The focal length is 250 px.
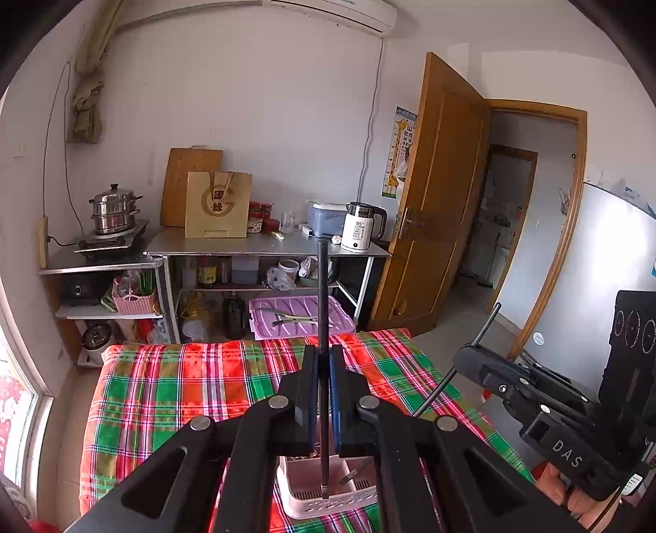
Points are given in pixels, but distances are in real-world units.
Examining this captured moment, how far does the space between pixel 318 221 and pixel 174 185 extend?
2.730 feet

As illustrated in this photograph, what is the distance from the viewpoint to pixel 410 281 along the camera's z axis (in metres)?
1.556

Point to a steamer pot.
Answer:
(113,209)

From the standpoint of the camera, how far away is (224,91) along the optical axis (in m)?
0.994

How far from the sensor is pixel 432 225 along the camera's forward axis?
1419 millimetres

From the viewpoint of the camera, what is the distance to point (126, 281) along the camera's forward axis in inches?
35.09

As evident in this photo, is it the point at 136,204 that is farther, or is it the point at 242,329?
the point at 242,329

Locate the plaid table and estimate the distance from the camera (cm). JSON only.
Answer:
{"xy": [205, 390], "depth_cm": 40.6}

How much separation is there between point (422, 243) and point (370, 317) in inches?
22.20

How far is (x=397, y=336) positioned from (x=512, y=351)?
1.288m

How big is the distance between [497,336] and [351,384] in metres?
2.770

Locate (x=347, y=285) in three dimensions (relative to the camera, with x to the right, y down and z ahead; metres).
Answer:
(0.141, -0.008, 1.585)

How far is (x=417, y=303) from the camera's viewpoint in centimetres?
172.7

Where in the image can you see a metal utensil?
[357, 472]

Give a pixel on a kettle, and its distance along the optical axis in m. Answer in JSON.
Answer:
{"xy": [363, 226], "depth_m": 1.190}

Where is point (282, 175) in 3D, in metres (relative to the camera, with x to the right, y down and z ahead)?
(-0.250, -0.652, 1.360)

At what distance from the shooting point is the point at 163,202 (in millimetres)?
1108

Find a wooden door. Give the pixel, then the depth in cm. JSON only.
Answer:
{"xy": [435, 197], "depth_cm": 131.7}

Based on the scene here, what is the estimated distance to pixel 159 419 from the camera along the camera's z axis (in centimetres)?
31.7

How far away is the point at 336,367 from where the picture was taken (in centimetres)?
9.8

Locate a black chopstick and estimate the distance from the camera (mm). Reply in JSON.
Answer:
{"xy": [323, 287], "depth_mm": 124}

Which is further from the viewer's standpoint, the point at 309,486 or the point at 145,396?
the point at 145,396
